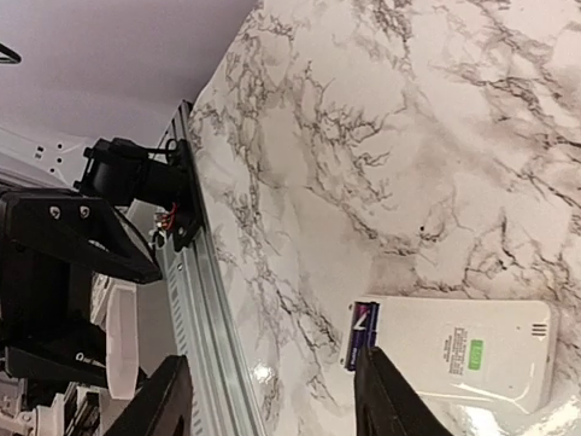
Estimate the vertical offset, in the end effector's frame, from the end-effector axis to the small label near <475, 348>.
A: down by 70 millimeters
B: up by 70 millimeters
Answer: A
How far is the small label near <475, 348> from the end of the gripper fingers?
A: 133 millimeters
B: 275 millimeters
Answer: A
